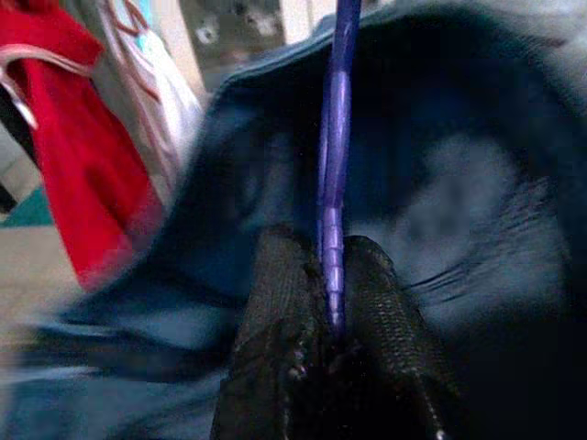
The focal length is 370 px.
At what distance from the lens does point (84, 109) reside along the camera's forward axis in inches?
14.04

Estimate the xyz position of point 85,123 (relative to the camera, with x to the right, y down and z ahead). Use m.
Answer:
(-0.197, -0.087, 0.351)

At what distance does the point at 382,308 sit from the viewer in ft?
0.206

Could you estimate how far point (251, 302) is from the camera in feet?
0.215

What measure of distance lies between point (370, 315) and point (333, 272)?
1.3 cm

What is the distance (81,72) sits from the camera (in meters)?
0.369

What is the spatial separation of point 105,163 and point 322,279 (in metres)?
0.350

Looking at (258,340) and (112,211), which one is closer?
(258,340)

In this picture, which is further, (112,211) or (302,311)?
(112,211)

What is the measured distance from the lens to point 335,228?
78 mm

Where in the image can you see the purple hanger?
[332, 165]

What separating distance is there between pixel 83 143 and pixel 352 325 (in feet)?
1.154

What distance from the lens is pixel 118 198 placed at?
1.215 ft

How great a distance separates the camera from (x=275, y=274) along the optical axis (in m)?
0.069

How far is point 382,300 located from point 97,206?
0.342 m

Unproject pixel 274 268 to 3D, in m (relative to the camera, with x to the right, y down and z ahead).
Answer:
(-0.004, 0.010, 0.070)

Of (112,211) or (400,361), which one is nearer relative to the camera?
(400,361)

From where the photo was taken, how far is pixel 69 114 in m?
0.334
